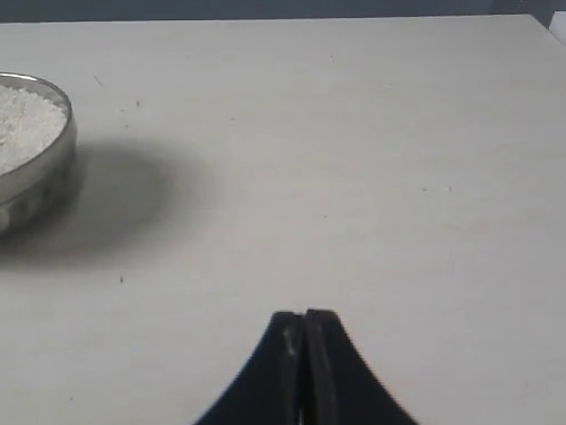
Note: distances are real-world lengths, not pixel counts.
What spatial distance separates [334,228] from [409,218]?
0.054 metres

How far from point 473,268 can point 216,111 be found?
256 millimetres

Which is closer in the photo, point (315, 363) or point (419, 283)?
point (315, 363)

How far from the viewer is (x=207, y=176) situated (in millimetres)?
417

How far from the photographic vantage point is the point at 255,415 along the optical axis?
78 mm

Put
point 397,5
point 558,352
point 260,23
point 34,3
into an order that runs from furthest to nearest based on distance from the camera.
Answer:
point 397,5
point 34,3
point 260,23
point 558,352

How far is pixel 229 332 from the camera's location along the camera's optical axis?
31.3cm

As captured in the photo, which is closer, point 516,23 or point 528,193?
point 528,193

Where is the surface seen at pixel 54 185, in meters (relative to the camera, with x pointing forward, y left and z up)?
(0.352, 0.140, 0.017)

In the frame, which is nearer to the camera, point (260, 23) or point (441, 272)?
point (441, 272)

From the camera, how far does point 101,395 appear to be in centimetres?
28.6

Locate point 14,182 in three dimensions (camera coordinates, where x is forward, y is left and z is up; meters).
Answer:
(0.316, 0.148, 0.017)

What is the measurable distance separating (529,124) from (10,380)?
42.5 centimetres

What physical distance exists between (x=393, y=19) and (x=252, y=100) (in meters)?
0.241

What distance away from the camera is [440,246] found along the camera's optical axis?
0.363m

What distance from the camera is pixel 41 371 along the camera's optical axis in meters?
0.296

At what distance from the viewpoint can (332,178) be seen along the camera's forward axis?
0.417 meters

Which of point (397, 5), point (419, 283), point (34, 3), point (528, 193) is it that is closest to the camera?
point (419, 283)

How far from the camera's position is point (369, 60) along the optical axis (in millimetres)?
559

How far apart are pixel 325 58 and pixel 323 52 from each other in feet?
0.046

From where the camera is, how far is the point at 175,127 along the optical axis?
46.6cm

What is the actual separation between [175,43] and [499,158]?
1.133ft

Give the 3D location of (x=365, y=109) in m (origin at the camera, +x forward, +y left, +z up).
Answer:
(0.491, -0.073, 0.092)
